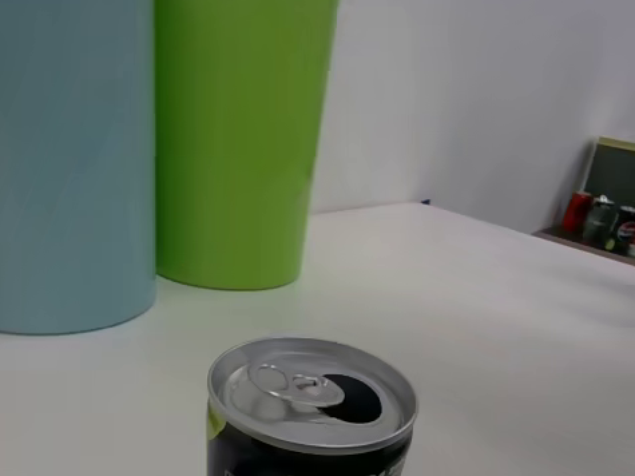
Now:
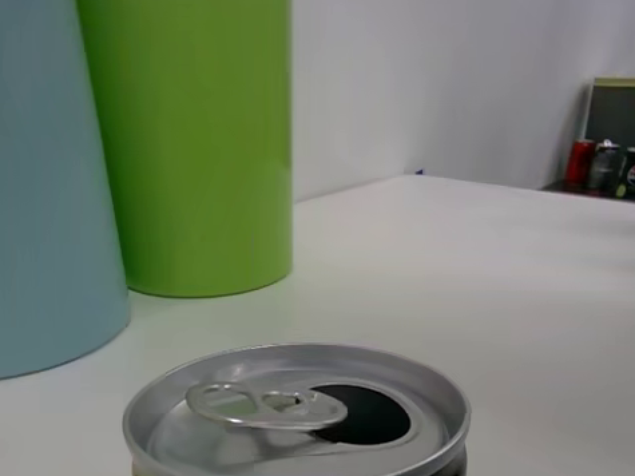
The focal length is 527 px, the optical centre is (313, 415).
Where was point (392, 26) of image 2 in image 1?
[418, 68]
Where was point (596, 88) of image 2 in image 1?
[600, 147]
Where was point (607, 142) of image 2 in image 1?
[603, 198]
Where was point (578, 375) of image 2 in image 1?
[530, 398]
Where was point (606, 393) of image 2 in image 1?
[549, 415]
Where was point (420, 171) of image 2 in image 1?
[427, 201]
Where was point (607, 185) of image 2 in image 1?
[599, 237]
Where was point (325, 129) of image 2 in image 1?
[345, 152]
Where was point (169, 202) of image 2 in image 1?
[204, 203]
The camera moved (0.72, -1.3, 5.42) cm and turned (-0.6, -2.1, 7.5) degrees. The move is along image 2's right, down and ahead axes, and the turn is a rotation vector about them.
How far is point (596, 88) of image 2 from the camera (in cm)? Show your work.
Same point in image 1: (600, 147)
Lens distortion: small
Without the rotation = (600, 147) rotated by (0.6, 2.1, -7.5) degrees = (588, 97)
Parallax in y = 97 - 88 = 9 px, too small to triangulate
Depth by eye: about 129.4 cm
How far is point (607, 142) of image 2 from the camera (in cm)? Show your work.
Same point in image 1: (603, 198)
Lens distortion: small
Without the rotation = (603, 198) rotated by (0.6, 2.1, -7.5) degrees = (598, 149)
Parallax in x = 598 - 607 = -9 px, too small to triangulate
Depth by eye: about 129.7 cm
